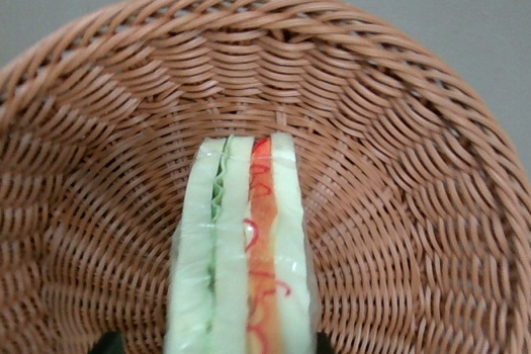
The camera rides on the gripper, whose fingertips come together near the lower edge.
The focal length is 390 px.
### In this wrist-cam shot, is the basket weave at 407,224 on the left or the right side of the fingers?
right

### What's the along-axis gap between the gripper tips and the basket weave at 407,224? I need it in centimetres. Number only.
5.9

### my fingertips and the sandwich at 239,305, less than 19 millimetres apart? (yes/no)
No.

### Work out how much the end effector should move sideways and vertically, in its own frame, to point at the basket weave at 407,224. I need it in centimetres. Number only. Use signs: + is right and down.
10.0, -4.1

